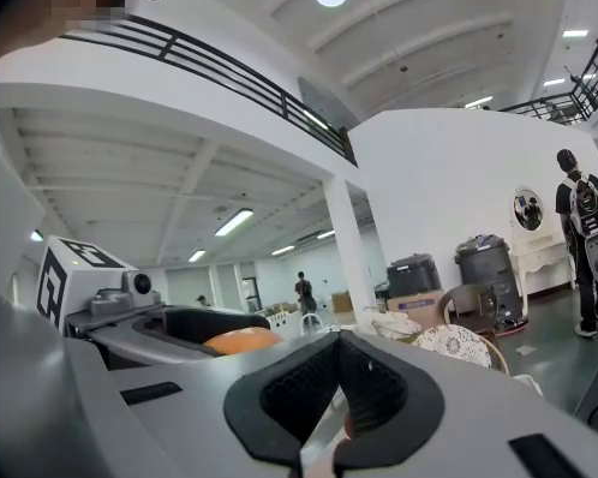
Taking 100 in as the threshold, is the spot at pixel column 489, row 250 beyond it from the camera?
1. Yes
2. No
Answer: 2
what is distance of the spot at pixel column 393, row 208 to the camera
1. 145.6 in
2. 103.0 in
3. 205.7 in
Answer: 2
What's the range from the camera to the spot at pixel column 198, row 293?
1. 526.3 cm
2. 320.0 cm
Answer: 1
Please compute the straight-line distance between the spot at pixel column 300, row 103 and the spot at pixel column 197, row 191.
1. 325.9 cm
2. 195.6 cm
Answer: 2
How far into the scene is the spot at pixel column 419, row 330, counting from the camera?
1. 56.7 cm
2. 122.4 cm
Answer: 2
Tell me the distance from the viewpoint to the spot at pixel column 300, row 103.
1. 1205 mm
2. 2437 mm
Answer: 2
